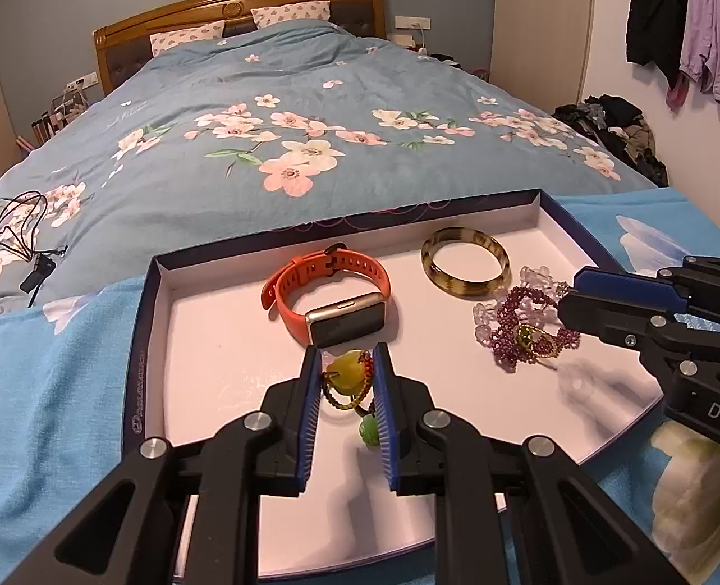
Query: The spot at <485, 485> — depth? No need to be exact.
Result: Roughly 6 cm.
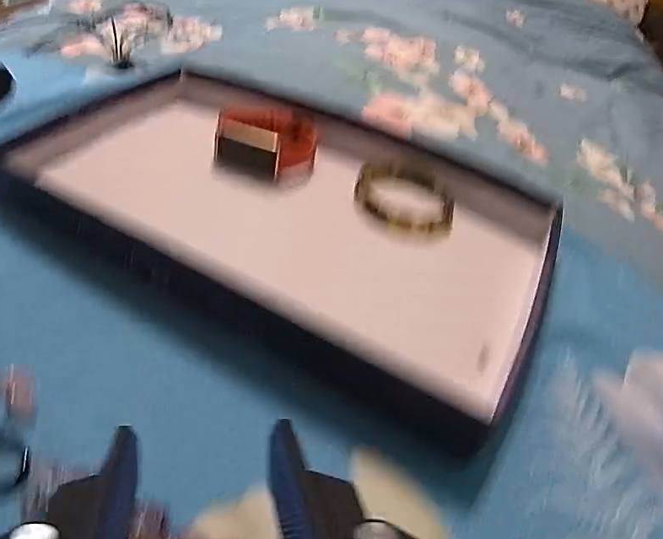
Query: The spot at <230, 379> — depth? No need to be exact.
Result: Roughly 20 cm.
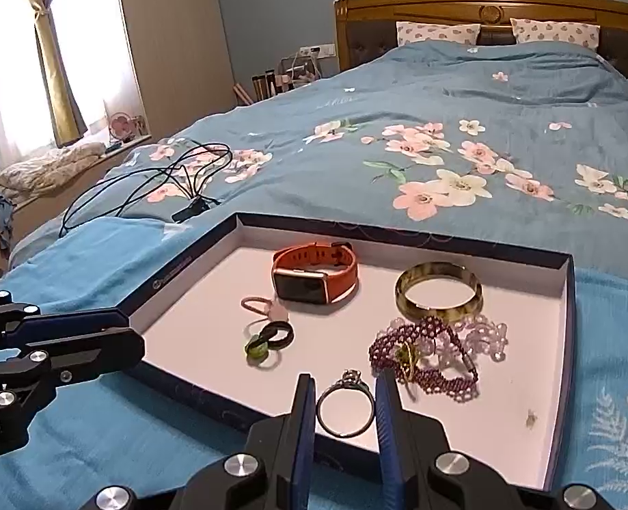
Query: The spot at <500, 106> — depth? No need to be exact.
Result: Roughly 103 cm.
